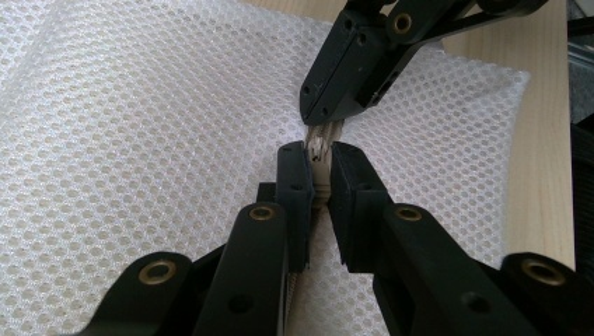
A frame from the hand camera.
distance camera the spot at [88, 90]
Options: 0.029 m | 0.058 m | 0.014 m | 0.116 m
0.116 m
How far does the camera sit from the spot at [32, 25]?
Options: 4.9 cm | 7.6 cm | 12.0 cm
12.0 cm
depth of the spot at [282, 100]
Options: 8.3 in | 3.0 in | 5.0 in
5.0 in
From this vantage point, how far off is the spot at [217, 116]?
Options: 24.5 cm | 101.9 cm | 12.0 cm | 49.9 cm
12.0 cm
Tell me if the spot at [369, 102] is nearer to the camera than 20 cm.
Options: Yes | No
Yes
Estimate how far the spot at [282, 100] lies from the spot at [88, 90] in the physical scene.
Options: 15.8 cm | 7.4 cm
7.4 cm
